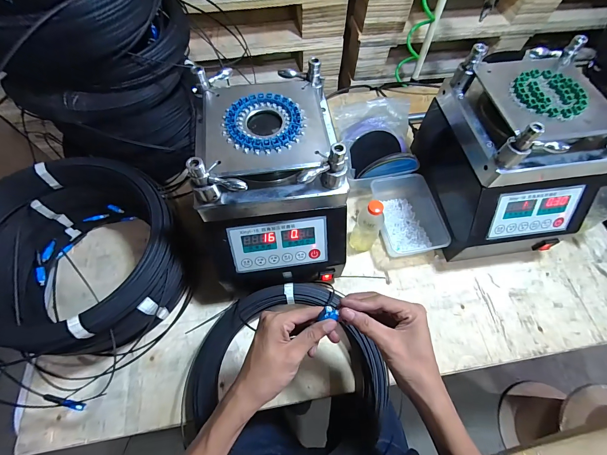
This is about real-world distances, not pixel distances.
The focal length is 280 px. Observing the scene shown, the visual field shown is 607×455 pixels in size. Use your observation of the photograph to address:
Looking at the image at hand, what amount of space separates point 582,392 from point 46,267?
1.51 metres

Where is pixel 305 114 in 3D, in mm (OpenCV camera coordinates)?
(4, -164, 411)

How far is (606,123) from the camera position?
1.355ft

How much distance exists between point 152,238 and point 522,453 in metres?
0.82

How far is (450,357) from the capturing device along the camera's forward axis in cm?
52.2

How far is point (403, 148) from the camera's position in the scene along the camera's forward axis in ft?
2.12

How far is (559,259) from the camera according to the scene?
0.61 m

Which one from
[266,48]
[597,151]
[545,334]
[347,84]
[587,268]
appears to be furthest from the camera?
[347,84]

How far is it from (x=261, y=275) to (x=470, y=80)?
50.7cm

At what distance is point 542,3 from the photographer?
784 mm

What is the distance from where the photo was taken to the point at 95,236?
61.5 cm

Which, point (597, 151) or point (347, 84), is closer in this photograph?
point (597, 151)

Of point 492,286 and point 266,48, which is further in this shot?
point 266,48

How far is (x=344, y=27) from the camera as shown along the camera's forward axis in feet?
2.59

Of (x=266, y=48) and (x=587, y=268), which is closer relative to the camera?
(x=587, y=268)

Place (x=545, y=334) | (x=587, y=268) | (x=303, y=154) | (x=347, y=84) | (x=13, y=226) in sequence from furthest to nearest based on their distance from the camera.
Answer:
(x=347, y=84) > (x=587, y=268) > (x=545, y=334) > (x=13, y=226) > (x=303, y=154)

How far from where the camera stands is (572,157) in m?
0.43

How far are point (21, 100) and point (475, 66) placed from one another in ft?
2.55

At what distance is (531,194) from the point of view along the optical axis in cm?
47.1

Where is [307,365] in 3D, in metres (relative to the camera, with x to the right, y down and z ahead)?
(0.008, 0.247, 0.508)

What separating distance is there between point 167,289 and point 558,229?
2.277ft

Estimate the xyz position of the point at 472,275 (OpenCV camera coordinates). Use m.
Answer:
(0.354, 0.101, 0.593)

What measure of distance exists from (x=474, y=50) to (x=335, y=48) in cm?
50.1
